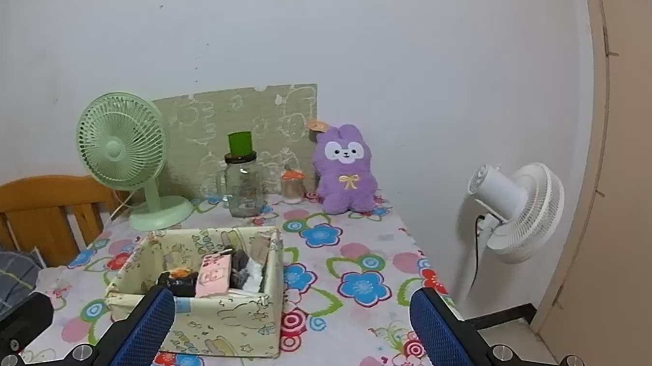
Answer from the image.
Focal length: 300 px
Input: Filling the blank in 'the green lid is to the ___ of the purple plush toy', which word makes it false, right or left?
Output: right
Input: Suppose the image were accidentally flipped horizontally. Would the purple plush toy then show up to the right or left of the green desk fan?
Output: left
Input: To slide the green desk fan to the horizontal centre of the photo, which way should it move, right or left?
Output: right
